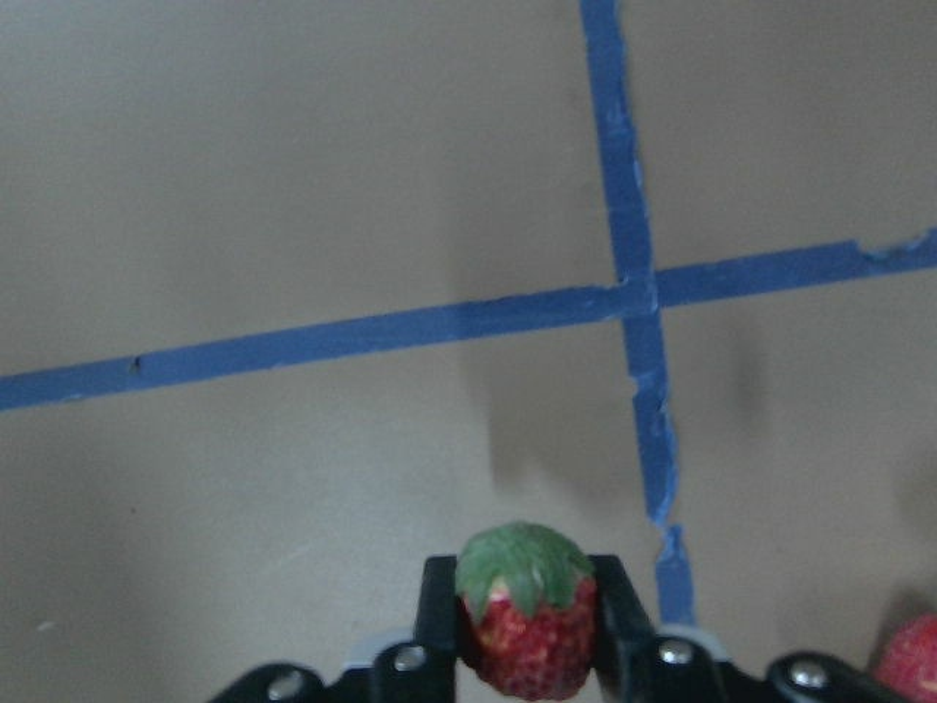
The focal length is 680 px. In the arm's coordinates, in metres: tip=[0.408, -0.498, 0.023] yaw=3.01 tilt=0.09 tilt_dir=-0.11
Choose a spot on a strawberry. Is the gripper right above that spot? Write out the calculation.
Strawberry: pixel (524, 585)
Where the gripper would land: (522, 598)
Error right in the image ~ 0.002 m
Error up in the image ~ 0.016 m
Image right, in the arm's axes = (cos(yaw), sin(yaw)) = (cos(3.01), sin(3.01)) = (-0.991, 0.131)
Image up, in the arm's axes = (-sin(yaw), cos(yaw)) = (-0.131, -0.991)
Move = error right * image right + error up * image up = 0.002 * (-0.991, 0.131) + 0.016 * (-0.131, -0.991) = (-0.004, -0.016) m
Target = tip + move = (0.408, -0.498) + (-0.004, -0.016) = (0.404, -0.514) m
Distance to move = sqrt((-0.004)**2 + (-0.016)**2) = 0.016 m
Lined up (within 0.02 m)? 0.016 < 0.02, so yes
